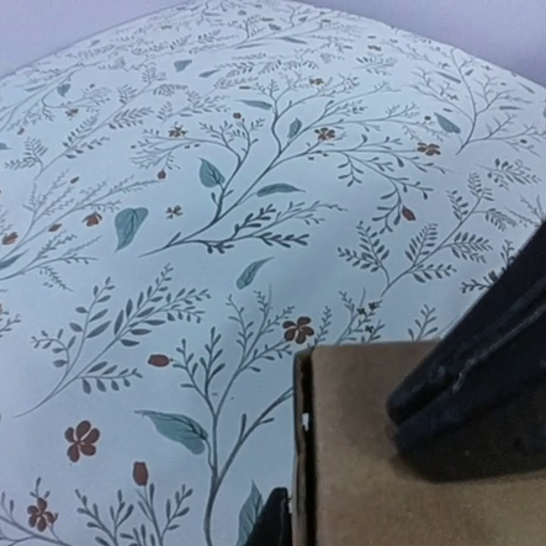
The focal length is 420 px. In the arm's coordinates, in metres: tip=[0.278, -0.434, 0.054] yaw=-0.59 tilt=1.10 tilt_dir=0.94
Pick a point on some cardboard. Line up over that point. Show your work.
Cardboard: at (377, 529)
Spot straight below the gripper: (313, 507)
Error right in the image ≈ 0.005 m
Error up in the image ≈ -0.010 m
Image right, in the arm's axes = (cos(yaw), sin(yaw)) = (cos(-0.59), sin(-0.59)) = (0.831, -0.556)
Image up, in the arm's axes = (-sin(yaw), cos(yaw)) = (0.556, 0.831)
Move = error right * image right + error up * image up = 0.005 * (0.831, -0.556) + (-0.010) * (0.556, 0.831) = (-0.001, -0.011) m
New position = tip + move = (0.278, -0.434) + (-0.001, -0.011) = (0.277, -0.445) m
Length of the move = sqrt((-0.001)^2 + (-0.011)^2) = 0.011 m
Lined up to begin with (within 0.02 m)? 0.011 < 0.02, so yes
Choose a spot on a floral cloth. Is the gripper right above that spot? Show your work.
Floral cloth: at (221, 187)
Spot straight below the gripper: (313, 507)
Error right in the image ≈ -0.051 m
Error up in the image ≈ 0.180 m
Image right, in the arm's axes = (cos(yaw), sin(yaw)) = (cos(-0.59), sin(-0.59)) = (0.831, -0.556)
Image up, in the arm's axes = (-sin(yaw), cos(yaw)) = (0.556, 0.831)
Move = error right * image right + error up * image up = -0.051 * (0.831, -0.556) + 0.180 * (0.556, 0.831) = (0.058, 0.178) m
New position = tip + move = (0.278, -0.434) + (0.058, 0.178) = (0.336, -0.256) m
Length of the move = sqrt(0.058^2 + 0.178^2) = 0.187 m
Lined up (within 0.02 m)? 0.187 >= 0.02, so no
